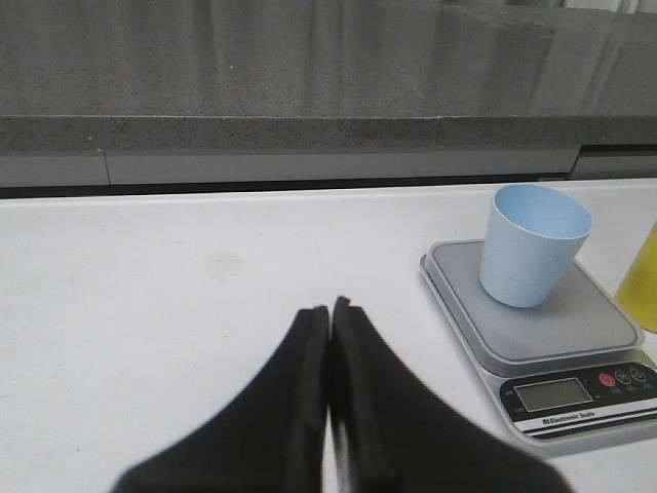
- After turning this image 90 degrees to the right, is the light blue cup in the top or bottom half? Format: JSON
- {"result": "bottom"}
- Imagine wiping the image blank with a sideways stroke beginning at the right border. Does the scale seen at (569, 377) vanish ahead of the centre point? Format: JSON
- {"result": "yes"}
